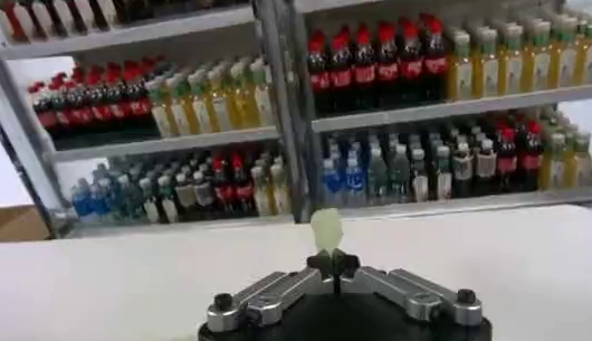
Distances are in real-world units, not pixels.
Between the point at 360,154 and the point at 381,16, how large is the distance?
1.644 ft

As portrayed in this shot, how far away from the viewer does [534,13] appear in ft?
4.040

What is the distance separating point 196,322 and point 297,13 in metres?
0.967

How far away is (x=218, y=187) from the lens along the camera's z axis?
4.404 ft

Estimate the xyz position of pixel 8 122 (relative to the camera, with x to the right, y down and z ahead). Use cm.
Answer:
(-153.2, -25.4, 209.0)

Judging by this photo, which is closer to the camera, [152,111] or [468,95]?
[468,95]

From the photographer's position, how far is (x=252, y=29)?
1397 millimetres

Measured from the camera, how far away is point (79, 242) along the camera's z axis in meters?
0.596

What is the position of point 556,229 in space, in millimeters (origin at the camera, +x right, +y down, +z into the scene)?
(309, 70, 410)

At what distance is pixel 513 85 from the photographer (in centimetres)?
106.6

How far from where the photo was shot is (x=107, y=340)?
1.279 feet

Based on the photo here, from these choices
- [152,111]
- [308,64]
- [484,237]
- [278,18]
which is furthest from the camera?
[152,111]

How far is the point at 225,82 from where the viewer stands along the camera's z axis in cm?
124.5

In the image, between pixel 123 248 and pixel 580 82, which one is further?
pixel 580 82

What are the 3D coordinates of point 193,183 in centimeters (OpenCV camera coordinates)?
(-36.3, 4.9, 135.3)

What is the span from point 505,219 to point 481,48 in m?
0.780

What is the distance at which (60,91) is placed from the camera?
1.330 metres

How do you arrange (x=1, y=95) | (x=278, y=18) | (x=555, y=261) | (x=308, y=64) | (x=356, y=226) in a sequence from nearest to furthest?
(x=555, y=261), (x=356, y=226), (x=278, y=18), (x=308, y=64), (x=1, y=95)

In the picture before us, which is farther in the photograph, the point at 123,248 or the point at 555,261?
the point at 123,248

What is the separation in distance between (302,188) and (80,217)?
2.881 ft

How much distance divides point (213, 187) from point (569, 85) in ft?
3.906

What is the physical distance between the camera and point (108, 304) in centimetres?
44.1

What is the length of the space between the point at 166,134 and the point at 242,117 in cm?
27.7
